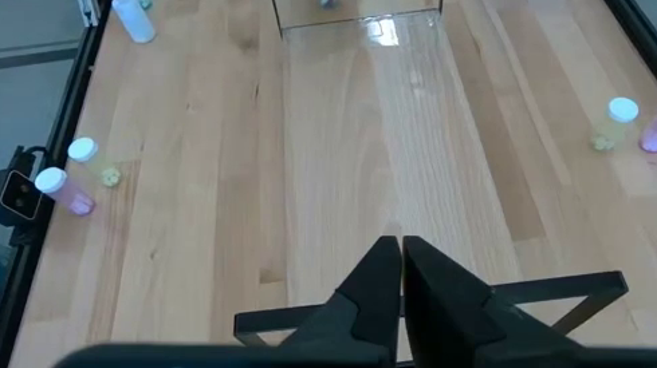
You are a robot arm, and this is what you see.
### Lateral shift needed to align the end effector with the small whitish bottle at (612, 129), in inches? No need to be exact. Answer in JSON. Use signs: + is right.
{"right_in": 10}

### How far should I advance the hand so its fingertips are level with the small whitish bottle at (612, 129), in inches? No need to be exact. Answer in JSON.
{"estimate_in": 13}

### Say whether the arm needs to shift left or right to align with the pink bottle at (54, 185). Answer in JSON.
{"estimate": "left"}

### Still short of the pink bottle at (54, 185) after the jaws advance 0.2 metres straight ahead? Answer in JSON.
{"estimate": true}

